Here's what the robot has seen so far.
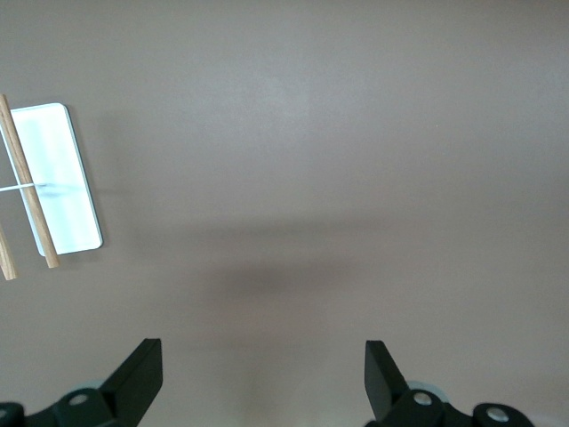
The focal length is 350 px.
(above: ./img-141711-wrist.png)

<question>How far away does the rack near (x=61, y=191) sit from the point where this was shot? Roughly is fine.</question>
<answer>The depth is 56 cm.</answer>
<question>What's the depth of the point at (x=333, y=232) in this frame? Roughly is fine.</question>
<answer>Somewhere near 60 cm.</answer>
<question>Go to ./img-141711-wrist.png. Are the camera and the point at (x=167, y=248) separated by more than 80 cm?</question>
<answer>Nope</answer>
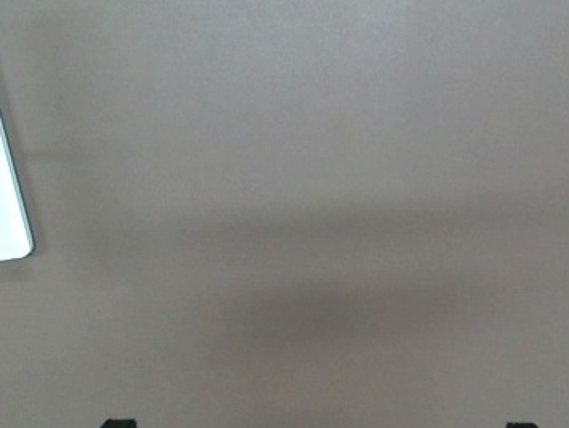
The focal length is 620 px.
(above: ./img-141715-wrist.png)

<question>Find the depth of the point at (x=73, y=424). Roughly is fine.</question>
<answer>Roughly 66 cm.</answer>
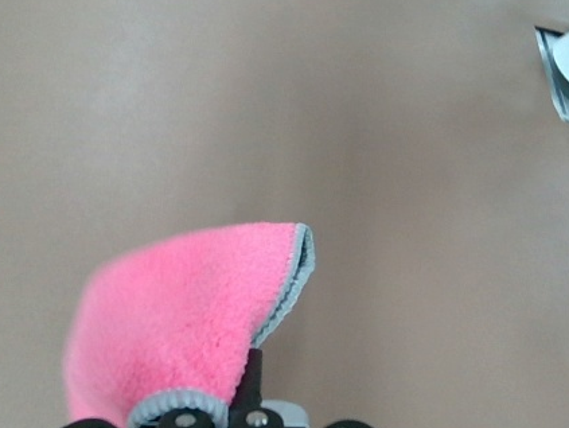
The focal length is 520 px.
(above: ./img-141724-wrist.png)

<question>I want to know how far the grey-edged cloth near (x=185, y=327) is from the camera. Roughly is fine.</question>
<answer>That's 15 cm.</answer>
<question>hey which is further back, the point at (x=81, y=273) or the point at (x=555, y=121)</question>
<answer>The point at (x=555, y=121) is the more distant one.</answer>
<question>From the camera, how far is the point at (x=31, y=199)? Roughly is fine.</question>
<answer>I'd say 43 cm.</answer>
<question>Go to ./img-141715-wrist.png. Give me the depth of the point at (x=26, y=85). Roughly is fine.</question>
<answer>About 59 cm from the camera.</answer>
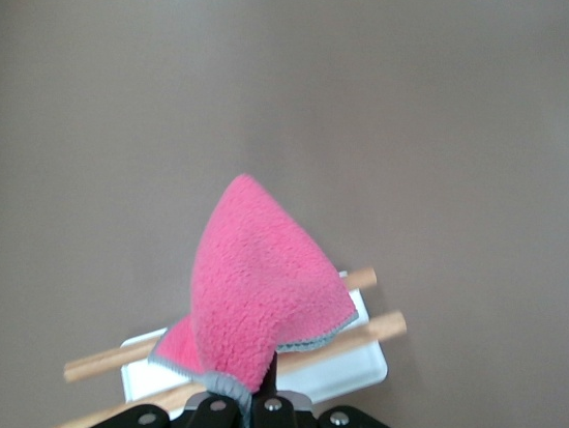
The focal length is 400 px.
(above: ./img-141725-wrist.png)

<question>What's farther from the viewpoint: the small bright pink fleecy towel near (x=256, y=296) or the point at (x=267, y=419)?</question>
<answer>The farther one is the small bright pink fleecy towel near (x=256, y=296).</answer>
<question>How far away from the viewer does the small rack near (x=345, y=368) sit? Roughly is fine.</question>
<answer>Somewhere near 36 cm.</answer>
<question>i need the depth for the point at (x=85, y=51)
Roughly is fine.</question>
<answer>I'd say 53 cm.</answer>
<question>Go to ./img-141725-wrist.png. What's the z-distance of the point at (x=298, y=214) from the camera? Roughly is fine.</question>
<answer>About 43 cm.</answer>
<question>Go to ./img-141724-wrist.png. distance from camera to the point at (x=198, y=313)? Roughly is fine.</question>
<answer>The depth is 16 cm.</answer>
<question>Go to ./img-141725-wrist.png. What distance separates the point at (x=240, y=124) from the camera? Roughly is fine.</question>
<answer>47 cm, roughly.</answer>
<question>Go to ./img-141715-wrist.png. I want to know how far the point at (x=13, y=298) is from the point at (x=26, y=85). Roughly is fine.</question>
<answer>About 21 cm apart.</answer>
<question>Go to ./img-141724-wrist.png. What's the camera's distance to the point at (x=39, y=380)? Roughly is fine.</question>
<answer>I'd say 37 cm.</answer>
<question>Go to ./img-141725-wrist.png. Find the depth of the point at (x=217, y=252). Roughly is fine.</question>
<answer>The depth is 16 cm.</answer>
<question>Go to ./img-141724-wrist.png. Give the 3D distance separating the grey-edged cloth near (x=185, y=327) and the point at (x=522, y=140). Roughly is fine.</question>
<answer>They're about 61 cm apart.</answer>
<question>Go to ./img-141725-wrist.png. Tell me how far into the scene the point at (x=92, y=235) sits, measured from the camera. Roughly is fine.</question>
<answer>Looks like 43 cm.</answer>
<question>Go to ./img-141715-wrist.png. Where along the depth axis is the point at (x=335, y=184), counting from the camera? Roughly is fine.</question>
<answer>Its depth is about 58 cm.</answer>
